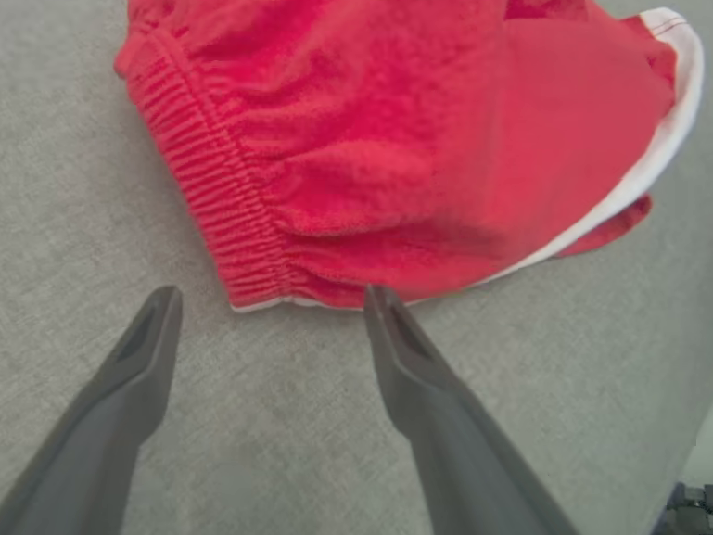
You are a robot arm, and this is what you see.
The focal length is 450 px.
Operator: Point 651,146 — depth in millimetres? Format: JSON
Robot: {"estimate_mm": 190}
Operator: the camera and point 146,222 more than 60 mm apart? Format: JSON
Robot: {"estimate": true}
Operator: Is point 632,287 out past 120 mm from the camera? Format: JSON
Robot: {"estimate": true}
